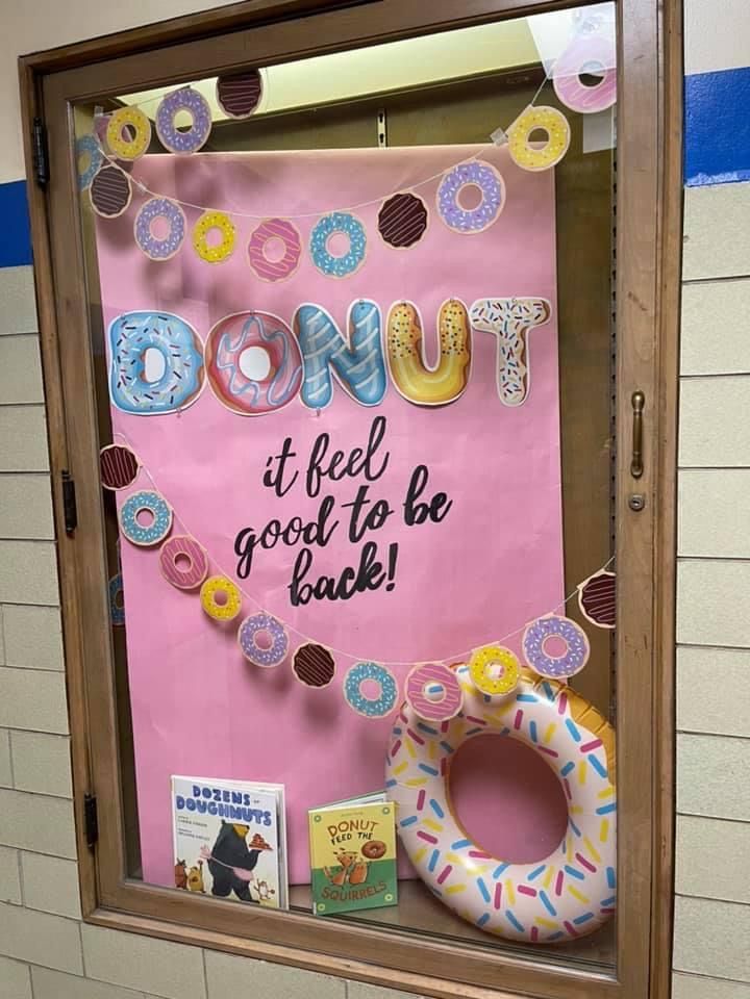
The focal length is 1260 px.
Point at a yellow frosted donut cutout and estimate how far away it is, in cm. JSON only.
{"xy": [550, 146], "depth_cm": 224.0}
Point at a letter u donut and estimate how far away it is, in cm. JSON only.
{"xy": [415, 357], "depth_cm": 237.2}
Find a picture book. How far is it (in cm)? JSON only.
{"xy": [230, 840], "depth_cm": 258.0}
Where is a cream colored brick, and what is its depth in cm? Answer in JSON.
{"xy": [42, 763], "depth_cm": 267.9}
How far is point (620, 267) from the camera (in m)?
2.186
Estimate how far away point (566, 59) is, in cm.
220.7
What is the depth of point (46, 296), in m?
2.548
